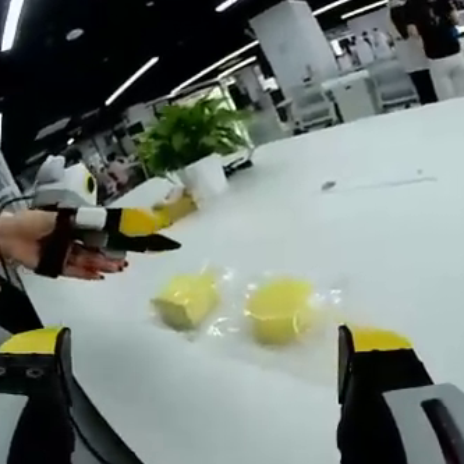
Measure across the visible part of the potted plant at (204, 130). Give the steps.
Physical span ≈ 27.3 cm
Edge pixels: (177, 173), (222, 103)
Span in the image = √((222 − 177)² + (173 − 103)²) = 83 px
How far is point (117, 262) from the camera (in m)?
0.357
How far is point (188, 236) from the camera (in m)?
0.736
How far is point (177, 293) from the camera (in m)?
0.417
